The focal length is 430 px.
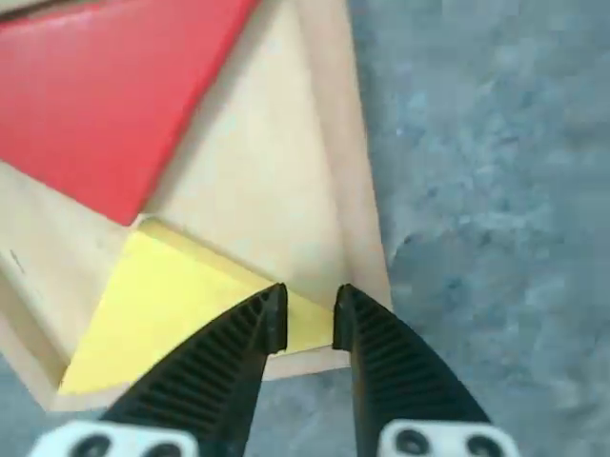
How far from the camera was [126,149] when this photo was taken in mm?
127

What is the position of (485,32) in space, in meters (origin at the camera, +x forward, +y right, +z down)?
(0.112, 0.048, -0.050)

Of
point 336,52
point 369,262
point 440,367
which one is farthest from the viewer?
point 369,262

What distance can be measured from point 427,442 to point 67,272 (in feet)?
0.439

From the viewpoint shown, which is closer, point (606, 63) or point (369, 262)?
point (606, 63)

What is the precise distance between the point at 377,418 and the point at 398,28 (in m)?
0.094

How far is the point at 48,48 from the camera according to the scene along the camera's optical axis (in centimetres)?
11.5

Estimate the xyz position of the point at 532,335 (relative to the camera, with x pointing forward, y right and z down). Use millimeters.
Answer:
(157, 84, 40)

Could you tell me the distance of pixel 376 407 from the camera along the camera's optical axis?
0.274 ft

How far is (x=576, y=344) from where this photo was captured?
15.9cm

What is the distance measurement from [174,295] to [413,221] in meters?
0.084

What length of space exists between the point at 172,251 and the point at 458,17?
0.108 meters

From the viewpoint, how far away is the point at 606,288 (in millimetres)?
144

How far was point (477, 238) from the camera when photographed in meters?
0.141

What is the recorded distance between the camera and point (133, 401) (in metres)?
0.084

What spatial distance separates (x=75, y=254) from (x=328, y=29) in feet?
0.368

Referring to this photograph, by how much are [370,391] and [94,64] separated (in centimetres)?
10.8

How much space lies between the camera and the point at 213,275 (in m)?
0.146

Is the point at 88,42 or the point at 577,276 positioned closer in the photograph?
the point at 88,42

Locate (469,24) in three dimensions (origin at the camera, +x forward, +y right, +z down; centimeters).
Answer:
(11.1, 4.3, -5.1)

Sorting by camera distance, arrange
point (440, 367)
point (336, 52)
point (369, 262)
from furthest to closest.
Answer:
point (369, 262) → point (336, 52) → point (440, 367)

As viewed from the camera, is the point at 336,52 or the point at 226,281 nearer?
the point at 336,52

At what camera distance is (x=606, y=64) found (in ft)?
0.375
